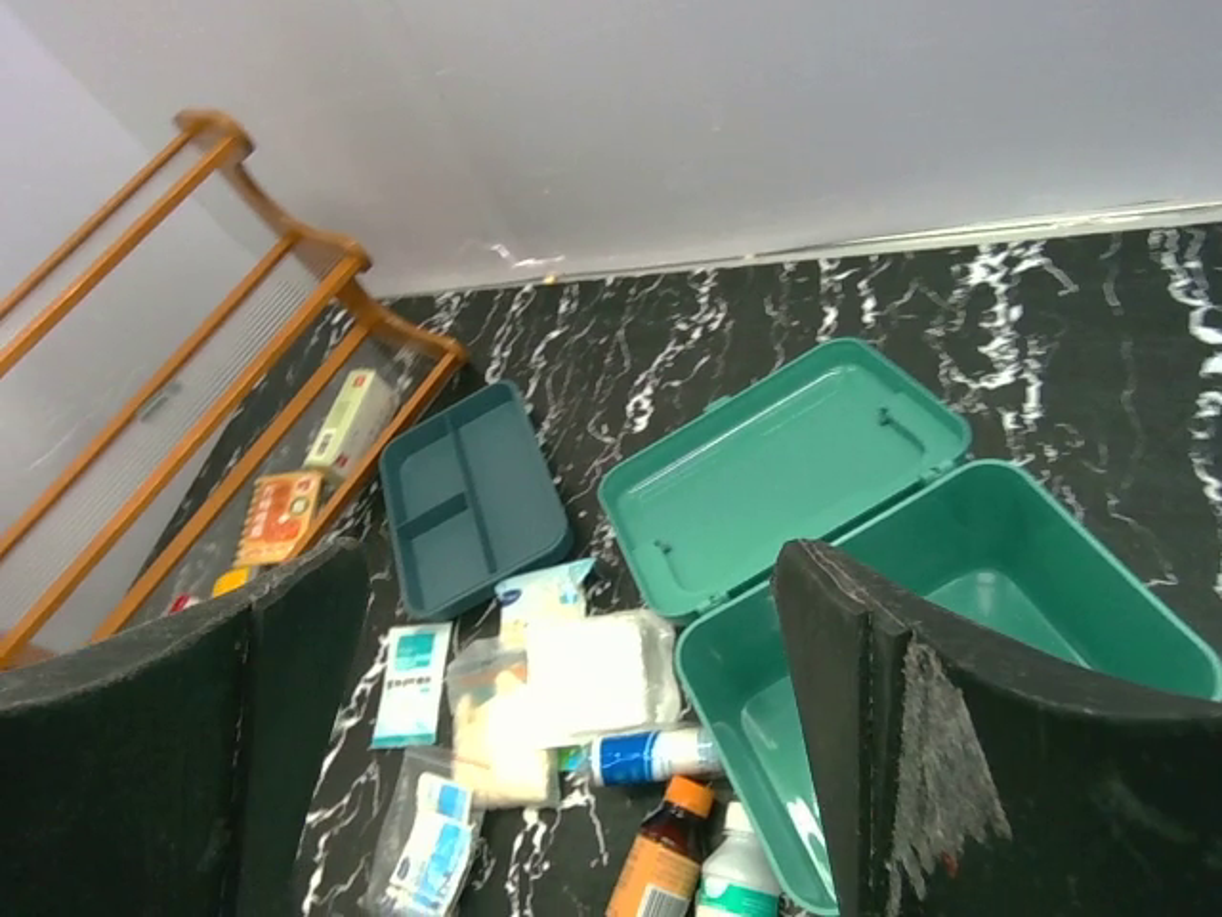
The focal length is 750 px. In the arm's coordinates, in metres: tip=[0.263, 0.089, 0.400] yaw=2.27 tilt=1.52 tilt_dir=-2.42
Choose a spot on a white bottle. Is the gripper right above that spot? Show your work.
White bottle: pixel (739, 887)
Where the gripper would land: (846, 851)
Error right in the picture ≈ -0.057 m
Error up in the picture ≈ -0.019 m
Picture right, in the arm's axes = (cos(yaw), sin(yaw)) = (cos(2.27), sin(2.27)) = (-0.644, 0.765)
Picture up, in the arm's axes = (-sin(yaw), cos(yaw)) = (-0.765, -0.644)
Move = error right × picture right + error up × picture up = -0.057 × (-0.644, 0.765) + (-0.019) × (-0.765, -0.644) = (0.051, -0.031) m
Target = tip + move = (0.263, 0.089) + (0.051, -0.031) = (0.314, 0.058) m
Distance to move = √(0.051² + (-0.031)²) = 0.060 m
Lined up (within 0.02 m)? 0.060 ≥ 0.02, so no
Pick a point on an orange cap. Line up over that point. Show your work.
Orange cap: pixel (684, 793)
Where the gripper would land: (846, 851)
Error right in the picture ≈ -0.087 m
Error up in the picture ≈ 0.035 m
Picture right, in the arm's axes = (cos(yaw), sin(yaw)) = (cos(2.27), sin(2.27)) = (-0.644, 0.765)
Picture up, in the arm's axes = (-sin(yaw), cos(yaw)) = (-0.765, -0.644)
Move = error right × picture right + error up × picture up = -0.087 × (-0.644, 0.765) + 0.035 × (-0.765, -0.644) = (0.029, -0.089) m
Target = tip + move = (0.263, 0.089) + (0.029, -0.089) = (0.292, 0.000) m
Distance to move = √(0.029² + (-0.089)²) = 0.094 m
Lined up before moving (within 0.02 m)? 0.094 ≥ 0.02, so no
